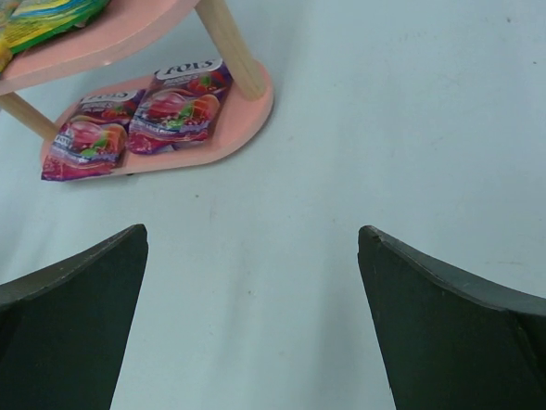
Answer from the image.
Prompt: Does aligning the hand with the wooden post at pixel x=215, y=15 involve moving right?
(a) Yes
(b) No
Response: b

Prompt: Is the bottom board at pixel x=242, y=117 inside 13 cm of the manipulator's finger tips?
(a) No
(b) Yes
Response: a

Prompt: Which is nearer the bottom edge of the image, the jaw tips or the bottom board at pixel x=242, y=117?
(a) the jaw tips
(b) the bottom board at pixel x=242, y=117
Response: a

